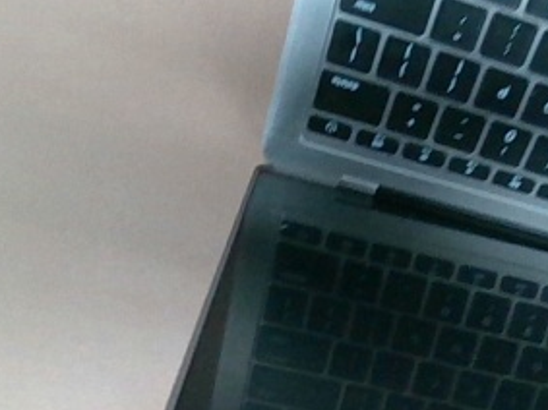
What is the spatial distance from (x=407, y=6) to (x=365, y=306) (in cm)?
10.8

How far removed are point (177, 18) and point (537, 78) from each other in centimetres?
13.2

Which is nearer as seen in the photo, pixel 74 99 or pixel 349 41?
pixel 349 41

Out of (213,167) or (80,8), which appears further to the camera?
(213,167)

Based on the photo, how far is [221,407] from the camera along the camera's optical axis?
0.176 meters

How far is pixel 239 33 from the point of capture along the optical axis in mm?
284

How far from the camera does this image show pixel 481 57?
0.271 meters

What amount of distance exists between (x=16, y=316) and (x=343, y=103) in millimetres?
184

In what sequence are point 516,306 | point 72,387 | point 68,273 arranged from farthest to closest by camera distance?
point 72,387, point 68,273, point 516,306

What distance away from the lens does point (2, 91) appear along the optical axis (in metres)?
0.306

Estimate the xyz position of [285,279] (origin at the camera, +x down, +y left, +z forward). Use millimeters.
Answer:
(23, -4, 235)

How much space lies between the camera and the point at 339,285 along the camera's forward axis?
239mm

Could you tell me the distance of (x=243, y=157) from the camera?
307mm

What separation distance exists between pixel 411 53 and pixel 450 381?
124 mm

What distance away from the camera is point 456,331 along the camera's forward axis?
232mm

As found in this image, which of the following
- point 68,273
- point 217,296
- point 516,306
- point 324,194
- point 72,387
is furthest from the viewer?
point 72,387

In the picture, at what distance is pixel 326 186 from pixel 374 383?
0.116m

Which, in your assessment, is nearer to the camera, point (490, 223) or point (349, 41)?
point (349, 41)

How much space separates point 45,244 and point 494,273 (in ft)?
0.628

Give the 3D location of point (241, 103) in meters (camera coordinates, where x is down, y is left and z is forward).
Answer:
(-0.038, 0.012, 0.297)

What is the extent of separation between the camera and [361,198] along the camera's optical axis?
0.299 metres

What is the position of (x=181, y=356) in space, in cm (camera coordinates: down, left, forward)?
(7.3, 4.4, 35.8)

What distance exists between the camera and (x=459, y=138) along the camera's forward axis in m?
0.285
